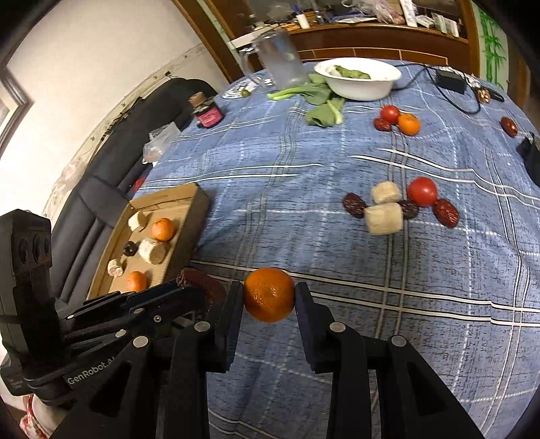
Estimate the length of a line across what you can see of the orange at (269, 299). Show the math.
Physical span ≈ 3.4 cm
Edges: (269, 267), (269, 323)
Apparent span = 323 - 267 = 56 px
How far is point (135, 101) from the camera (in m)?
0.94
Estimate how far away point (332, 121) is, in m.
0.27
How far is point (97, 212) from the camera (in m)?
0.85
